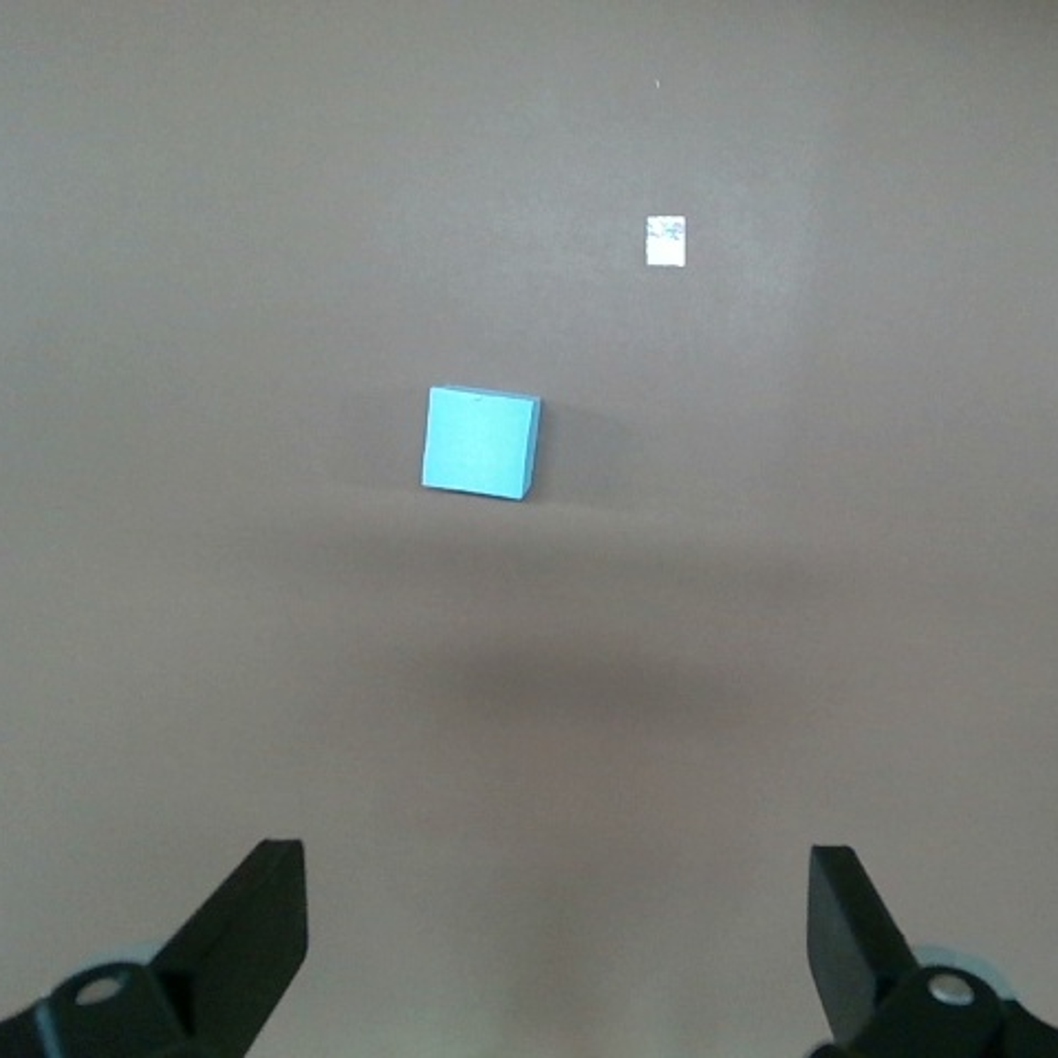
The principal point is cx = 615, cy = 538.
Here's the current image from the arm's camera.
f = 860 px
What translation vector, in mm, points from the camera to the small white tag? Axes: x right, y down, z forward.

(31, -194, 536)

